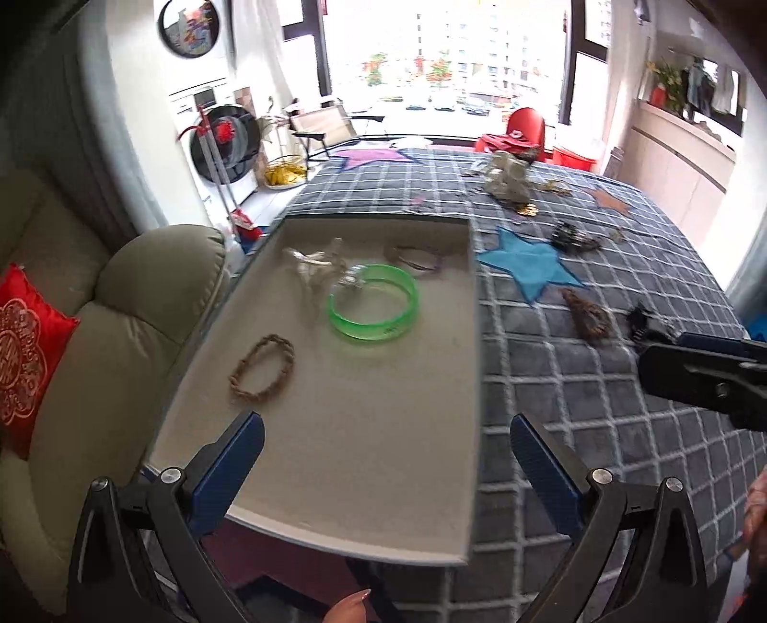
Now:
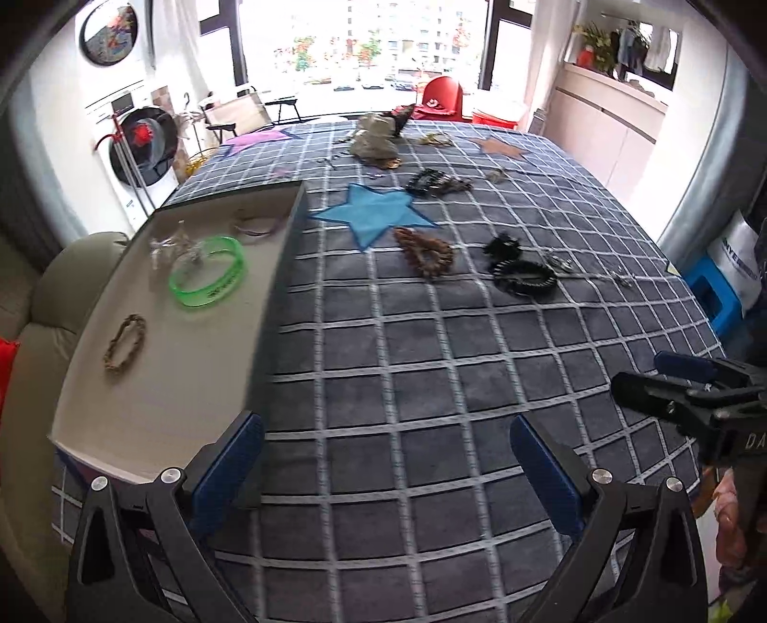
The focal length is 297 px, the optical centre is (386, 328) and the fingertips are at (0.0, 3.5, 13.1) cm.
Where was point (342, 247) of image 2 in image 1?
[512, 298]
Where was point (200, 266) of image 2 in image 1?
[358, 294]
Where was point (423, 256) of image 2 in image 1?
[587, 320]
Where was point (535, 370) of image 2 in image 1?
[662, 429]
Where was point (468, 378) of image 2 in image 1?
[622, 435]
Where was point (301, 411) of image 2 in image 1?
[496, 464]
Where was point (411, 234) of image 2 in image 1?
[576, 296]
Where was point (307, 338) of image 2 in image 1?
[497, 391]
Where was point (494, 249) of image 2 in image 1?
[633, 317]
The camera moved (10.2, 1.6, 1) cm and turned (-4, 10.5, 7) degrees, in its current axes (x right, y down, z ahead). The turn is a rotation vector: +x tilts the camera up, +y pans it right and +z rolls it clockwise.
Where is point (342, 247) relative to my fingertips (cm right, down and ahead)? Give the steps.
Same point in image 1: (512, 298)
Lens distortion: too large to triangulate
Depth by eye ≈ 26.0 cm
Right of the camera ≈ -4.0 cm
Down from the camera ≈ -7.3 cm
From the fingertips = (right, down, depth) - fingertips = (-4.0, -7.3, 26.0) - (0.0, 3.5, 13.1) = (-4.0, -10.8, 12.9) cm
Would the fingertips close on that exact spot? no
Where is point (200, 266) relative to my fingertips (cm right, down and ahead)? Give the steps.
Same point in image 1: (358, 294)
Lens distortion: too large to triangulate
Depth by eye ≈ 24.2 cm
Right of the camera ≈ -18.0 cm
Down from the camera ≈ -6.0 cm
From the fingertips = (right, down, depth) - fingertips = (-18.0, -6.0, 24.2) - (0.0, 3.5, 13.1) = (-18.0, -9.5, 11.1) cm
Would the fingertips close on that exact spot? no
